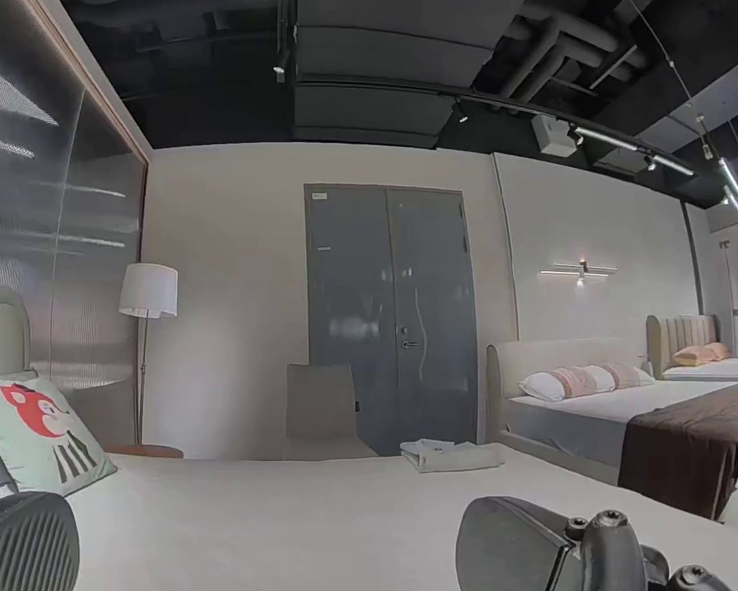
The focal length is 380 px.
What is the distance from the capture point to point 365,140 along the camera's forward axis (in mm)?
3271

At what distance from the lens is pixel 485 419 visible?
314.4 cm

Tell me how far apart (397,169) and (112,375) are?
2.893 m

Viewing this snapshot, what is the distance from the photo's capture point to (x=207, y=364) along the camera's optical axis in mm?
2624

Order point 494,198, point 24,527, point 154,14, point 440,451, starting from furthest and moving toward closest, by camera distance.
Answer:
1. point 494,198
2. point 154,14
3. point 440,451
4. point 24,527

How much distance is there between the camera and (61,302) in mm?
1493

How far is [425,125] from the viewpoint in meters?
3.112

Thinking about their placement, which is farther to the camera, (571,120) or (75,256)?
(571,120)

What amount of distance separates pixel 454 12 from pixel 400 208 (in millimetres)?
1729

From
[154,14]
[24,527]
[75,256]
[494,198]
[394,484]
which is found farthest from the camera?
[494,198]

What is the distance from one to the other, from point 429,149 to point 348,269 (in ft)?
4.817

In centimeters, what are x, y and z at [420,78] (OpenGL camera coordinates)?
(44.9, 156.8, -249.1)

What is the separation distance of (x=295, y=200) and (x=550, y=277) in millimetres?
2517

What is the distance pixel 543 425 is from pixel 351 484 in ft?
6.384

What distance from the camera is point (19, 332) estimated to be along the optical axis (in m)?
1.034

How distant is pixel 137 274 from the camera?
191.5 centimetres

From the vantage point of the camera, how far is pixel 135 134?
7.911 ft

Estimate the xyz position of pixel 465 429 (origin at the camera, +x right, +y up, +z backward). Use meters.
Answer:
(0.882, -1.131, -3.109)

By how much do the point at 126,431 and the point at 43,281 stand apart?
1.364 metres

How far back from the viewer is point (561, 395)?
103.31 inches

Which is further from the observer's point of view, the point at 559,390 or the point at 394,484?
the point at 559,390

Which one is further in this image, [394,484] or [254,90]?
[254,90]

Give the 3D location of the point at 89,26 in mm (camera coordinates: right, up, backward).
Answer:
(-2161, 2420, -2050)
